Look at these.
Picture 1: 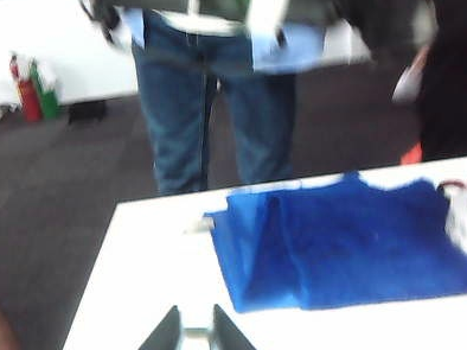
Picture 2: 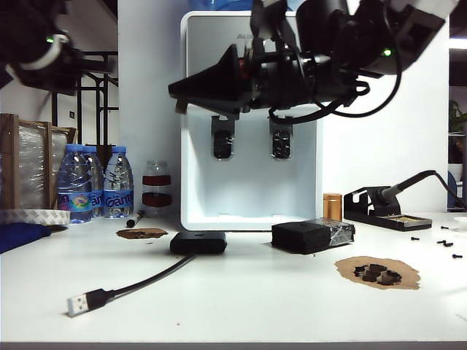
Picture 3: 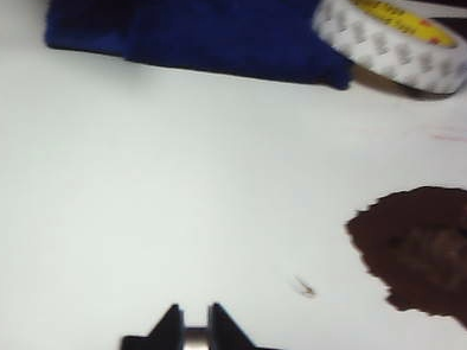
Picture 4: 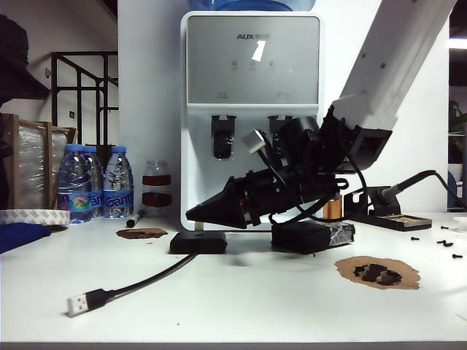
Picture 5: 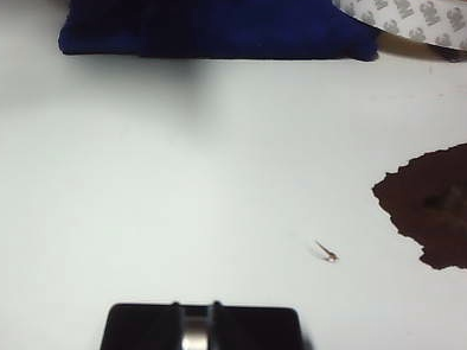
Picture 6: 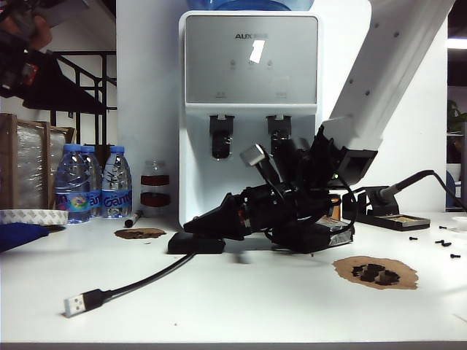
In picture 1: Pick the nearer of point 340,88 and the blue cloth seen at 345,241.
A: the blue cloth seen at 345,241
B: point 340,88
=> A
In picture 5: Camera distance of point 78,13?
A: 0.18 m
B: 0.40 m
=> B
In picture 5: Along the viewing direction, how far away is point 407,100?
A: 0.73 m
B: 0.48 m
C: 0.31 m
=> C
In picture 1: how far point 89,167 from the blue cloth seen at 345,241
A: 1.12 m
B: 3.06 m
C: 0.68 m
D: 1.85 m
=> D
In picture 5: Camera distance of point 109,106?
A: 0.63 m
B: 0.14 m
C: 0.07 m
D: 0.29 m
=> D
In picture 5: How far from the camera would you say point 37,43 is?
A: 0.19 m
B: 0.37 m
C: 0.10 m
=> B
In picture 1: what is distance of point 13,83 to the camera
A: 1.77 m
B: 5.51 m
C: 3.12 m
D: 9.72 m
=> C
